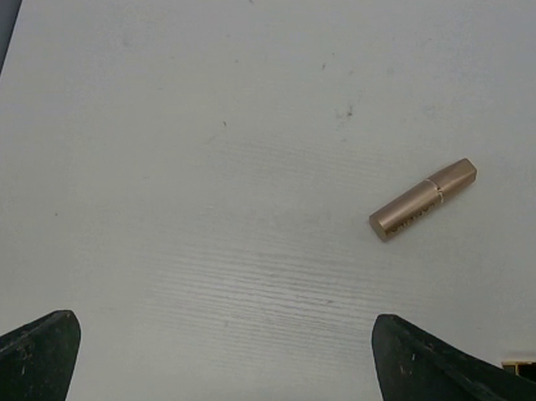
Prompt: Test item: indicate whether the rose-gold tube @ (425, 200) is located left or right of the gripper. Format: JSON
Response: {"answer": "right"}

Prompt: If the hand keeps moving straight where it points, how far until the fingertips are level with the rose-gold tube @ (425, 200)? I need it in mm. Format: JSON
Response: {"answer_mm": 172}

